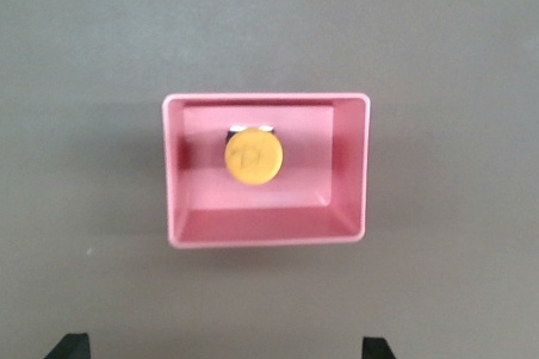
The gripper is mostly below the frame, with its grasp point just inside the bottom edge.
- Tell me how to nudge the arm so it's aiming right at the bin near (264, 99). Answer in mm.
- 15mm right and 98mm up
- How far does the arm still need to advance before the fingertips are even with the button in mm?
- 156mm
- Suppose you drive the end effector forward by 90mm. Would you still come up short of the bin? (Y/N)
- Y
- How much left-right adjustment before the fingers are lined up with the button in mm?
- 8mm right
